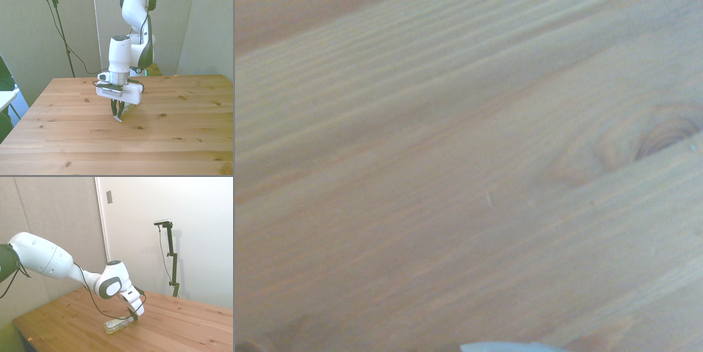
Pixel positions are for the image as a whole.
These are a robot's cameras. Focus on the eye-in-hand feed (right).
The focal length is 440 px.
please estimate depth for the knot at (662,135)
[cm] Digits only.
18.1
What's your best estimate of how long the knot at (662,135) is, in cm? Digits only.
2.5
